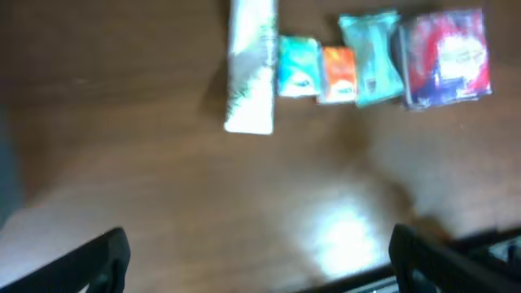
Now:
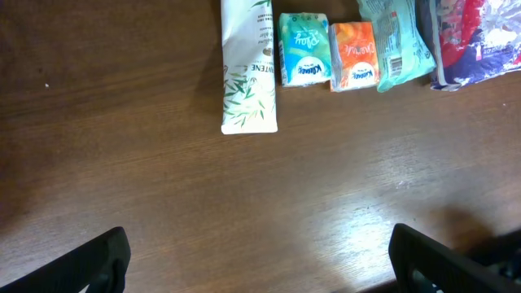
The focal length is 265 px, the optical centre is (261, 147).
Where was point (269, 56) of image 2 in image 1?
[268, 69]
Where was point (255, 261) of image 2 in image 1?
[245, 246]
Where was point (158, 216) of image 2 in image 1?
[163, 200]
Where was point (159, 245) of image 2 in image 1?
[163, 226]
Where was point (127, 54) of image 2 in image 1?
[150, 59]
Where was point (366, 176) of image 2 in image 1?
[345, 178]
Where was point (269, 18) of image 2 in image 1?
[269, 39]
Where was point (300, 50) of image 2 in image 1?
[294, 67]
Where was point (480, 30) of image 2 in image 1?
[438, 63]
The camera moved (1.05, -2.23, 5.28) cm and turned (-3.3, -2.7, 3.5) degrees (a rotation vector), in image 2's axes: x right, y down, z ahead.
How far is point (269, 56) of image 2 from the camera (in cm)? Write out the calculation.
Same point in image 1: (268, 69)
Lens distortion: small
Without the rotation = (268, 69) rotated by (3.3, 2.7, -3.5) degrees = (275, 51)
Disparity in x = 275 - 269 = 6 px, too small to triangulate
Depth ~ 26.3 cm
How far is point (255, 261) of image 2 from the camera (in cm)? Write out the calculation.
Same point in image 1: (245, 246)
Lens distortion: small
Without the rotation = (245, 246) rotated by (3.3, 2.7, -3.5) degrees = (263, 229)
Disparity in y = 229 - 261 = -32 px
Pixels from centre = 229 - 147 = 82 px
Depth = (focal length * move down - pixels from centre * move ahead) / disparity = (265 * (-2.23) - 82 * 5.28) / (-32) = (-590.95 - 432.96) / (-32) = -1023.91 / (-32) = 32.0 cm
